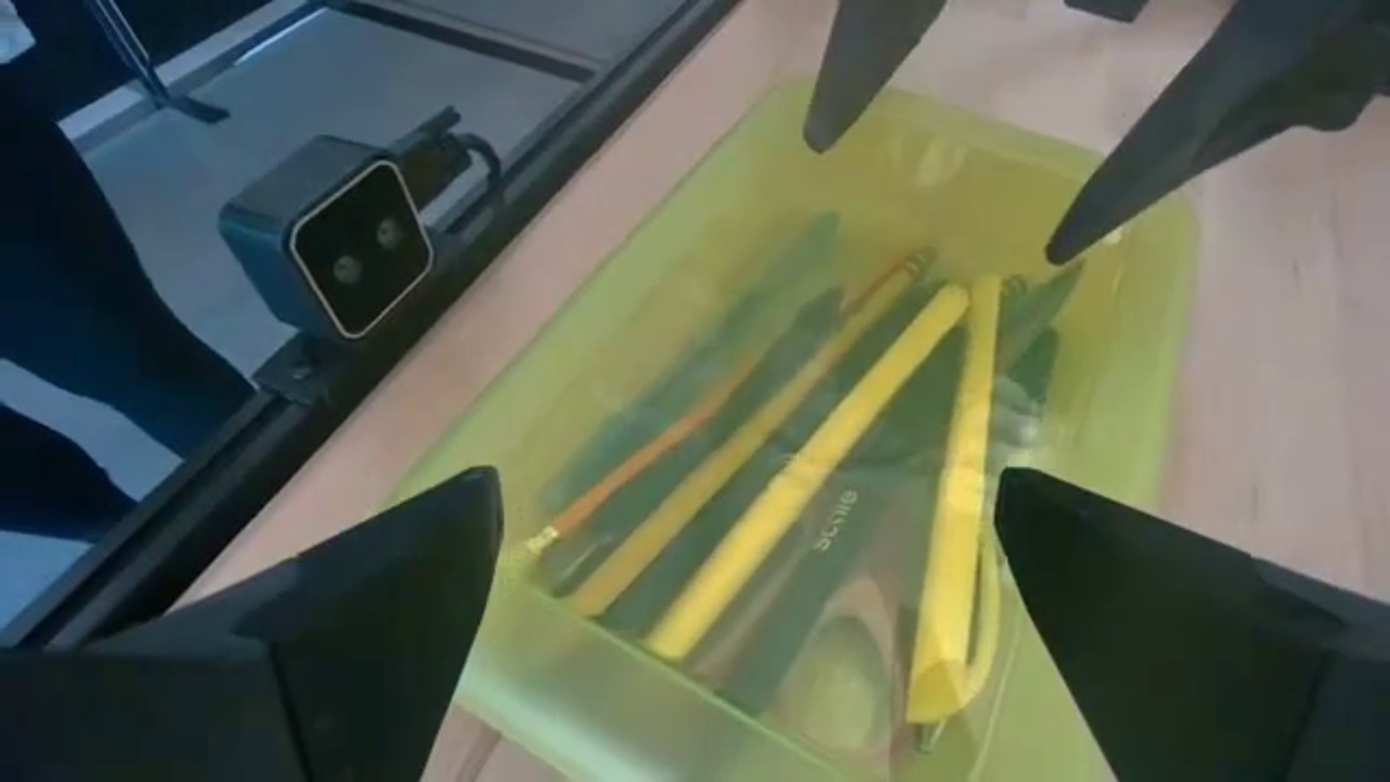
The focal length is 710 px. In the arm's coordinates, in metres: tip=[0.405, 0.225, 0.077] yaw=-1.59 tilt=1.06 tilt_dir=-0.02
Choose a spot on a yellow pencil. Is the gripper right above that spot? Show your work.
Yellow pencil: pixel (774, 511)
Where the gripper would land: (733, 669)
Offset right in the image ≈ 0.011 m
Offset up in the image ≈ 0.038 m
Image right, in the arm's axes = (cos(yaw), sin(yaw)) = (cos(-1.59), sin(-1.59)) = (-0.019, -1.000)
Image up, in the arm's axes = (-sin(yaw), cos(yaw)) = (1.000, -0.019)
Move = offset right × image right + offset up × image up = 0.011 × (-0.019, -1.000) + 0.038 × (1.000, -0.019) = (0.038, -0.012) m
New position = tip + move = (0.405, 0.225) + (0.038, -0.012) = (0.443, 0.213) m
Length of the move = √(0.038² + (-0.012)²) = 0.040 m
Lined up (within 0.02 m)? 0.040 ≥ 0.02, so no
